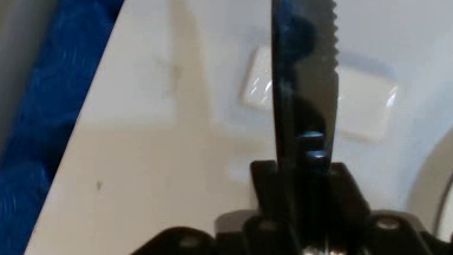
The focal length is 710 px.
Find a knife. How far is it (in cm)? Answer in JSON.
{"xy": [303, 30], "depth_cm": 17.1}
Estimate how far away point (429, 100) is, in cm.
36.4
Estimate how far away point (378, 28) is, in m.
0.372
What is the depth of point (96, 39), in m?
0.615
